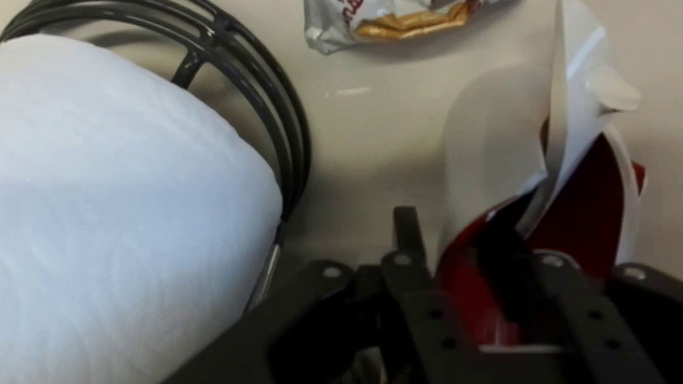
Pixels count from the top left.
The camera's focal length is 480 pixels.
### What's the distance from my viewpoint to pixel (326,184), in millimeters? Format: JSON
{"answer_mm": 280}

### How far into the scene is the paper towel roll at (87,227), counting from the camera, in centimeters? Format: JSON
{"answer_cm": 13.4}

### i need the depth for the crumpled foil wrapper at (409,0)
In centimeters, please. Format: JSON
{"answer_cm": 19.0}

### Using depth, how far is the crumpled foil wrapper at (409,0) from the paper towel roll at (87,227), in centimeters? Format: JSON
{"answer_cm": 14.0}

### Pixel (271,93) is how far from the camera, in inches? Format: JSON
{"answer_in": 9.1}

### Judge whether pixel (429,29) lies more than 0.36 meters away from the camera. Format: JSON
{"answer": false}

